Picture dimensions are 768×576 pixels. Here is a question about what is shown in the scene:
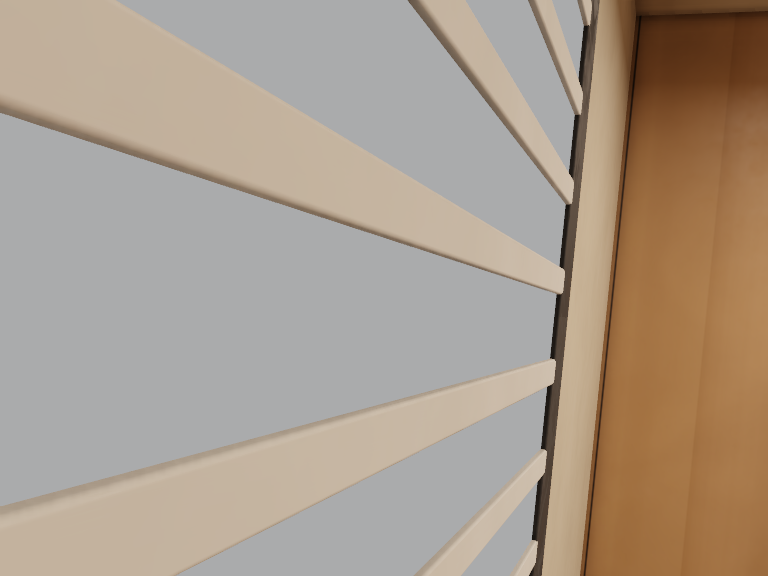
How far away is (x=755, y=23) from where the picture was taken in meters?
1.763

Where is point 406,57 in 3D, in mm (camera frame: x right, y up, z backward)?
(8, 86, -276)

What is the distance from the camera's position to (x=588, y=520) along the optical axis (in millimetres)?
1839

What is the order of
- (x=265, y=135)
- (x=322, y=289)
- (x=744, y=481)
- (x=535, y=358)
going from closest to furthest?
(x=265, y=135)
(x=322, y=289)
(x=535, y=358)
(x=744, y=481)

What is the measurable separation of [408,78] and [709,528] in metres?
1.771

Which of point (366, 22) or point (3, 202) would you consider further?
point (366, 22)

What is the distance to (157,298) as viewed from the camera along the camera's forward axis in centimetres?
15.4

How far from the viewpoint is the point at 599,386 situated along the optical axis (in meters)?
1.847

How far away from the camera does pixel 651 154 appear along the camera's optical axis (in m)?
1.831

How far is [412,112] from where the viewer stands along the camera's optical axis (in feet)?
0.944

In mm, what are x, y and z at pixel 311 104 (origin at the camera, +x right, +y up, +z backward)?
(-21, 52, -209)

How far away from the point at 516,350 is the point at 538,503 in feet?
0.784

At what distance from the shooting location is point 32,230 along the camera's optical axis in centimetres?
12.2

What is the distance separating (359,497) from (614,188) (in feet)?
5.193

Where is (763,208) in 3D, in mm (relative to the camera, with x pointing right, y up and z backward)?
(895, 187, -1737)

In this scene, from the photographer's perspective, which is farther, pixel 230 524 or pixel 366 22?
pixel 366 22

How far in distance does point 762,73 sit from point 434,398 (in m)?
1.758

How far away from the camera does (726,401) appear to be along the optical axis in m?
1.743

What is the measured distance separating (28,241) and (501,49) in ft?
1.125

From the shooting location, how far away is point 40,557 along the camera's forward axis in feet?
0.405

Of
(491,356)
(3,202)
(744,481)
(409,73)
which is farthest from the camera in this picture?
(744,481)

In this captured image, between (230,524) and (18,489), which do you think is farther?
(230,524)

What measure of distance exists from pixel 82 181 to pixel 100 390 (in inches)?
1.56
